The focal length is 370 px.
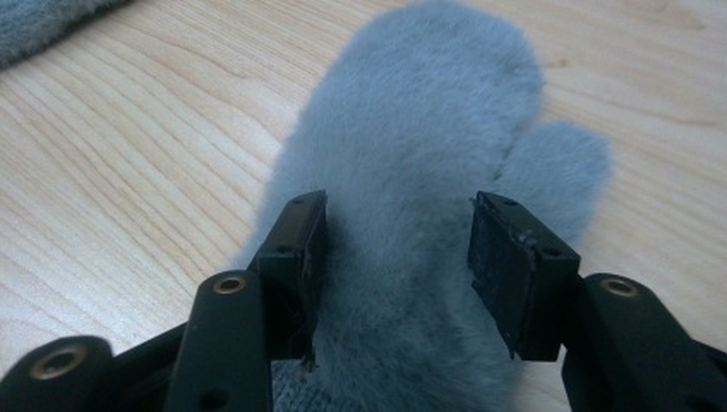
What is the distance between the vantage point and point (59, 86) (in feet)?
0.57

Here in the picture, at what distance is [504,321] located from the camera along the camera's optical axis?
0.267ft

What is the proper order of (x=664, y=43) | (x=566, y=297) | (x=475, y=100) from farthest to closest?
(x=664, y=43), (x=475, y=100), (x=566, y=297)

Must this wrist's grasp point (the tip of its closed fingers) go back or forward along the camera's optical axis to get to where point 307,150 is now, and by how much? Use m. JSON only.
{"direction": "forward", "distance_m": 0.032}

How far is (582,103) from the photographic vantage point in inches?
6.45

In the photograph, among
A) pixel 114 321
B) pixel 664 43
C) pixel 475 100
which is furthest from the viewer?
pixel 664 43

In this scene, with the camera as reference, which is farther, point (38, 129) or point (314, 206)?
point (38, 129)

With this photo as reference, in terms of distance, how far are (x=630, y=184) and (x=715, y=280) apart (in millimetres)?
42

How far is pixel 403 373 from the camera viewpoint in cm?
9.1

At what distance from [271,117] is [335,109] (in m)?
0.03

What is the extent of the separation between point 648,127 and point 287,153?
153 mm

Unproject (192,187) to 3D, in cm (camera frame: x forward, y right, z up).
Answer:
(14.7, -6.7, 0.8)

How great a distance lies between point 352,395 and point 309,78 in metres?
0.14

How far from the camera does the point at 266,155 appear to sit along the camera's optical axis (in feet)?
0.51

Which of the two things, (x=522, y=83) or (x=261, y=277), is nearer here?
(x=261, y=277)

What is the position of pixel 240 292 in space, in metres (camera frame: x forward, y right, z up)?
(0.067, -0.022, -0.015)

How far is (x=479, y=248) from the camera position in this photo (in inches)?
3.86

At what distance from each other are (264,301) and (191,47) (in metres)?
0.17

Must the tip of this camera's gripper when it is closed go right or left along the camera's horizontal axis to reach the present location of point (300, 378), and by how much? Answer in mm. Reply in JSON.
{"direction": "left", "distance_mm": 24}

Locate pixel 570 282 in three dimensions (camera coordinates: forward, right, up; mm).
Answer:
(70, 39, -14)

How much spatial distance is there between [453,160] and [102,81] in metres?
0.17

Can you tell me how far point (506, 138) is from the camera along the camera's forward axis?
5.47 inches

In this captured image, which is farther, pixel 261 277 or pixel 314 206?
pixel 314 206

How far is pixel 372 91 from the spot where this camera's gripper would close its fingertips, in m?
0.07

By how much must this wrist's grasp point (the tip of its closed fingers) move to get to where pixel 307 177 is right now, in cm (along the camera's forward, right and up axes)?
(2.3, -2.9, 1.9)

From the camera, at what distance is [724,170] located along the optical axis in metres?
0.15

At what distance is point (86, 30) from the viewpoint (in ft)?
0.63
